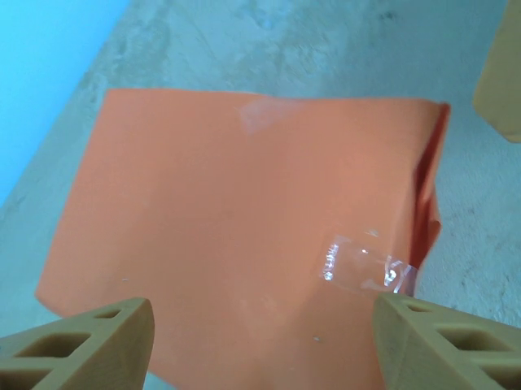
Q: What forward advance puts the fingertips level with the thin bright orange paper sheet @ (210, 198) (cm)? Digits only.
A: 7.2
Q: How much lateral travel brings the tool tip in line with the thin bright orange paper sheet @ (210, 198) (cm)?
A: left by 2.5
